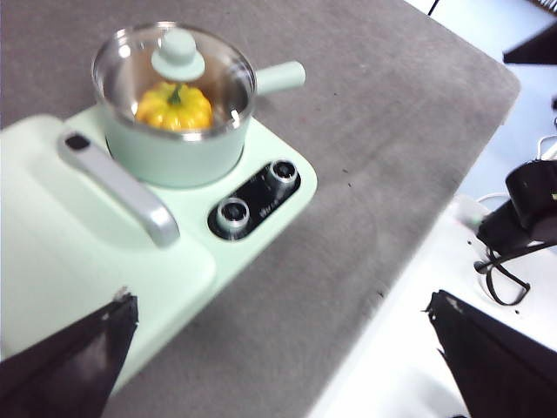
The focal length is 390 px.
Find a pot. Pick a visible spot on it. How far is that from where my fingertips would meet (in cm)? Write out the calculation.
Where the fingertips would meet: at (288, 304), depth ≈ 12.3 cm
Pot: at (167, 158), depth ≈ 38.0 cm
Ahead = object depth − fingertip depth = 38.0 − 12.3 = 25.7 cm
Right of the fingertips ≈ -11.4 cm
Down from the fingertips ≈ -7.8 cm
Straight-line distance = √(ahead² + right² + down²) = √(25.7² + (-11.4)² + (-7.8)²) = 29.2 cm
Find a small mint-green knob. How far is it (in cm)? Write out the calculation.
Pixel: (178, 61)
Opposite edges: (154, 68), (196, 48)
Apparent span = √((196 − 154)² + (68 − 48)²) = 47 px
Real span ≈ 4.3 cm
Distance from the camera = focal length × real span / apparent span = 390 × 4.3 / 47 = 35.7 cm
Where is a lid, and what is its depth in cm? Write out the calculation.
Pixel: (144, 56)
Opposite edges: (97, 55), (252, 107)
Apparent span = √((252 − 97)² + (107 − 55)²) = 163 px
Real span ≈ 15.5 cm
Distance from the camera = focal length × real span / apparent span = 390 × 15.5 / 163 = 37.1 cm
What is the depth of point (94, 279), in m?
0.329
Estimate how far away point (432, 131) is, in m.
0.664
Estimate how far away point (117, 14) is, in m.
0.634
